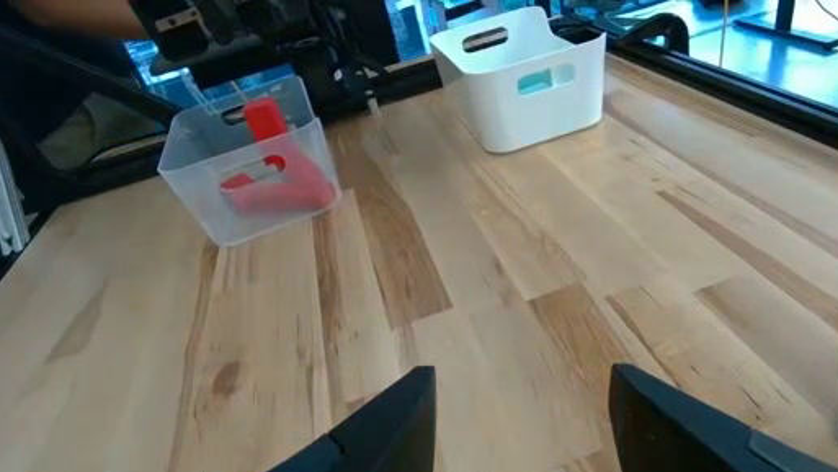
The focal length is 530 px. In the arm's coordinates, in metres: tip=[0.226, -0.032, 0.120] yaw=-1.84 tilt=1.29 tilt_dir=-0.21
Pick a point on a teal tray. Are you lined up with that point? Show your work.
Teal tray: pixel (534, 84)
Spot straight below the gripper: below the image
Gap right in the image ≈ 0.025 m
Gap up in the image ≈ 0.427 m
Image right, in the arm's axes = (cos(yaw), sin(yaw)) = (cos(-1.84), sin(-1.84)) = (-0.266, -0.964)
Image up, in the arm's axes = (-sin(yaw), cos(yaw)) = (0.964, -0.266)
Move = gap right × image right + gap up × image up = 0.025 × (-0.266, -0.964) + 0.427 × (0.964, -0.266) = (0.405, -0.138) m
New position = tip + move = (0.226, -0.032) + (0.405, -0.138) = (0.631, -0.170) m
Distance to move = √(0.405² + (-0.138)²) = 0.428 m
Lined up (within 0.02 m)? 0.428 ≥ 0.02, so no
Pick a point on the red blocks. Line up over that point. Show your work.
Red blocks: pixel (299, 180)
Spot straight below the gripper: below the image
Gap right in the image ≈ -0.193 m
Gap up in the image ≈ 0.358 m
Image right, in the arm's axes = (cos(yaw), sin(yaw)) = (cos(-1.84), sin(-1.84)) = (-0.266, -0.964)
Image up, in the arm's axes = (-sin(yaw), cos(yaw)) = (0.964, -0.266)
Move = gap right × image right + gap up × image up = -0.193 × (-0.266, -0.964) + 0.358 × (0.964, -0.266) = (0.396, 0.091) m
New position = tip + move = (0.226, -0.032) + (0.396, 0.091) = (0.622, 0.059) m
Distance to move = √(0.396² + 0.091²) = 0.406 m
Lined up to begin with (within 0.02 m)? 0.406 ≥ 0.02, so no
